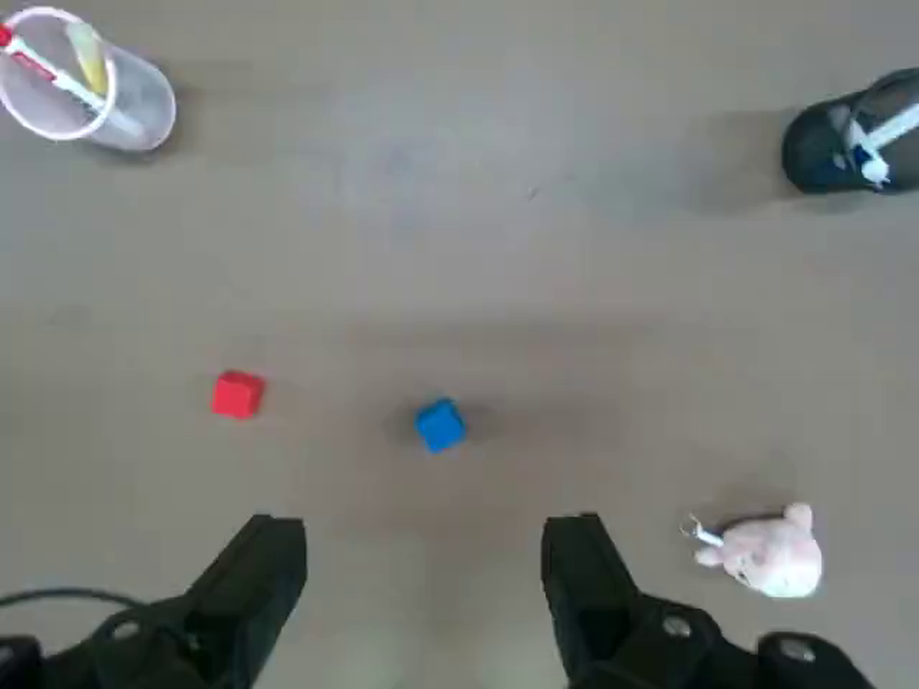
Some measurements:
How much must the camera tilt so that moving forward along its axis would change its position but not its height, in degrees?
Approximately 79°
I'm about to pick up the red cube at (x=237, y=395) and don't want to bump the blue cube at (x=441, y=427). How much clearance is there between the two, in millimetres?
Approximately 152mm
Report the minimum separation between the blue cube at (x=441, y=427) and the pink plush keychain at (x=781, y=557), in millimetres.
Approximately 265mm
